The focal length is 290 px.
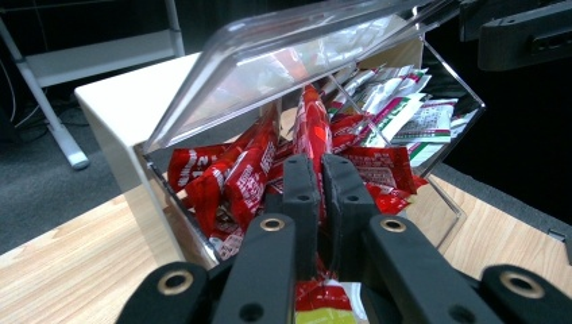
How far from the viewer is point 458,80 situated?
0.260 meters

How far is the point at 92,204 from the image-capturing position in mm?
1188

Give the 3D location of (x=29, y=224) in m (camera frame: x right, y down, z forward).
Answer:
(-0.965, 0.239, 1.094)

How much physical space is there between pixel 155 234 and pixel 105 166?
4.628ft

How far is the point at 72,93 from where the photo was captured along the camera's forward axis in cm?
176.1

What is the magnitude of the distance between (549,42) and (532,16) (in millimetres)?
15

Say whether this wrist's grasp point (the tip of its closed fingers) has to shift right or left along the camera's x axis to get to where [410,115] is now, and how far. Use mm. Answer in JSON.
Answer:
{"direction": "right", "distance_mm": 79}

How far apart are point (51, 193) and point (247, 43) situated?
4.985 ft

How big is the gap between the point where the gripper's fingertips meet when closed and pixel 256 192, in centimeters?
2.9

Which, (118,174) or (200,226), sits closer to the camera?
(200,226)

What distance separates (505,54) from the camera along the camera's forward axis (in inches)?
5.40

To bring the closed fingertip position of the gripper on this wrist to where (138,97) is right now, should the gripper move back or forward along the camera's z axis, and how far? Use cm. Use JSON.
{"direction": "forward", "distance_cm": 2.8}

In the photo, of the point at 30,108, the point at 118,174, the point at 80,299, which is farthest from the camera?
the point at 30,108

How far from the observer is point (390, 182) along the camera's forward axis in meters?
0.158

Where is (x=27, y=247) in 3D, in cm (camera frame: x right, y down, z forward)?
(-30.9, 10.4, 34.8)

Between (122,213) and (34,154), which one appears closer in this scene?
(122,213)

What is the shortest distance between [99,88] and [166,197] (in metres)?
0.071

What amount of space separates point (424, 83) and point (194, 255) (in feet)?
0.747

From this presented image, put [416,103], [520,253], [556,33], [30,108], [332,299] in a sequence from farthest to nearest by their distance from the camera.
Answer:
1. [30,108]
2. [520,253]
3. [416,103]
4. [556,33]
5. [332,299]

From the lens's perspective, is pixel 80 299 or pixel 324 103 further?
pixel 80 299

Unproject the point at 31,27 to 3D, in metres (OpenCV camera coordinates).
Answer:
(-1.216, -0.644, 1.396)

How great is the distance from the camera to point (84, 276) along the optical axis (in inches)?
12.86

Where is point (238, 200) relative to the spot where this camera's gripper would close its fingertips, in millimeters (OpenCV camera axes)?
(-30, 9, 7)

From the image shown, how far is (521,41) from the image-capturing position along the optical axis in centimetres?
13.3

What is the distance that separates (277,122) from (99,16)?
1851 millimetres

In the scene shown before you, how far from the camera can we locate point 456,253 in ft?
1.231

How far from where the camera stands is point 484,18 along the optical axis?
0.177 meters
